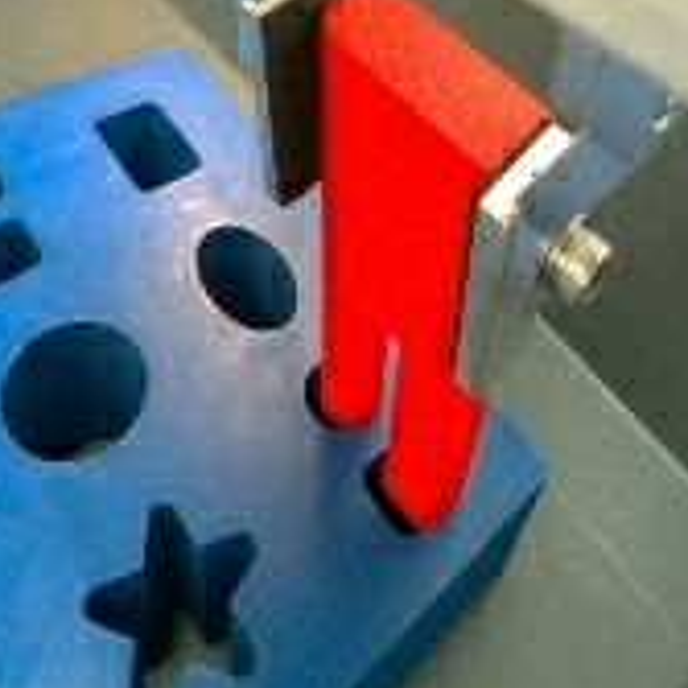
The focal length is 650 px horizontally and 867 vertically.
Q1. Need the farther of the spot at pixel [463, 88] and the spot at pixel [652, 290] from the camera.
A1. the spot at pixel [652, 290]

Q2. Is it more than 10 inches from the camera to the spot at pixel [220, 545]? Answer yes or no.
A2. no

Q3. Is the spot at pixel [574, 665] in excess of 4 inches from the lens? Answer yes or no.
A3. yes

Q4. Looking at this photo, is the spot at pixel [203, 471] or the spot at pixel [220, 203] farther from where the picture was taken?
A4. the spot at pixel [220, 203]

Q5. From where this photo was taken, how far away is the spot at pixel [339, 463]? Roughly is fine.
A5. around 8 inches

